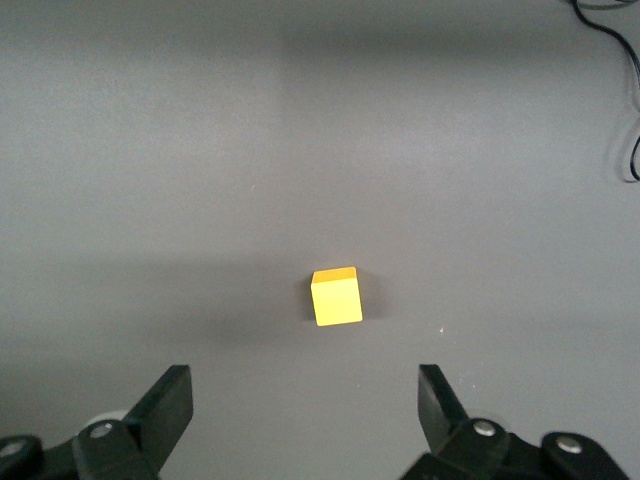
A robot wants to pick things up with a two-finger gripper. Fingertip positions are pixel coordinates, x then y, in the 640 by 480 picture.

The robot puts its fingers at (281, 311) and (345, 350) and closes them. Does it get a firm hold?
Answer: No

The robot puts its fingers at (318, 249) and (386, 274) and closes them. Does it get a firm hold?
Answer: No

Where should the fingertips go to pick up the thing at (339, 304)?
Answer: [[306, 297], [367, 289]]

